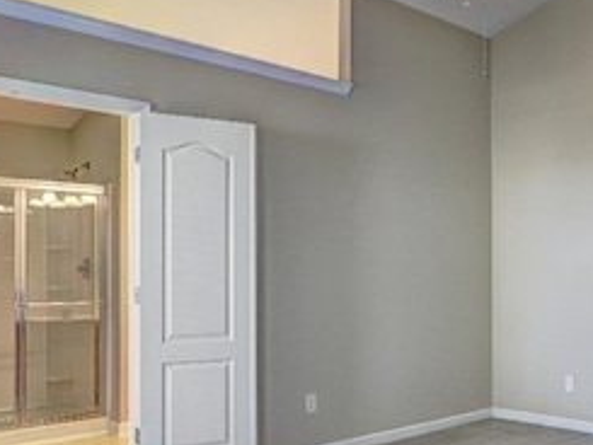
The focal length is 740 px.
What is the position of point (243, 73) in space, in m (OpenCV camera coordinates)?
(-0.30, -0.93, 4.96)

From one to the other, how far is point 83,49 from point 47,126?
132 inches

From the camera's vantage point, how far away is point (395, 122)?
18.6 ft

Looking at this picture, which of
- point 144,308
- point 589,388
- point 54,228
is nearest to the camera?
point 144,308

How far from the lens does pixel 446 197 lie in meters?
5.99

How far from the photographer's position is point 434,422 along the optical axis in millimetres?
5742

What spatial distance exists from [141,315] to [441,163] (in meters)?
2.78

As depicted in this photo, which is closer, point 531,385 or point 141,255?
point 141,255

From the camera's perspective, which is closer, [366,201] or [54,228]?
[366,201]

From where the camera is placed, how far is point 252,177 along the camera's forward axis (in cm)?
469

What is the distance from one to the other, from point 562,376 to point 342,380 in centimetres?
186

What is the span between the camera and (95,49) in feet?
14.5

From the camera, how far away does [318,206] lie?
521cm

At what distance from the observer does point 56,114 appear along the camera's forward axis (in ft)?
23.9

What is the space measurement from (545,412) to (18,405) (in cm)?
429

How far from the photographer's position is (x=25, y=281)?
670cm

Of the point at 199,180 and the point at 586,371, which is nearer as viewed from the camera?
the point at 199,180

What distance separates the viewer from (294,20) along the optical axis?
227 inches

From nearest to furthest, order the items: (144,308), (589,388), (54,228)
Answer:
(144,308)
(589,388)
(54,228)

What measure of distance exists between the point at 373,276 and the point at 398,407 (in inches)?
40.8

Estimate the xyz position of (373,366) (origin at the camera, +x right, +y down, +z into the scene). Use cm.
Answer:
(59, 108, 543)

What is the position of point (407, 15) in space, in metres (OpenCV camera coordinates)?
(0.89, -1.59, 5.83)

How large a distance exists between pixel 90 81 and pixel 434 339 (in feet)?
10.2
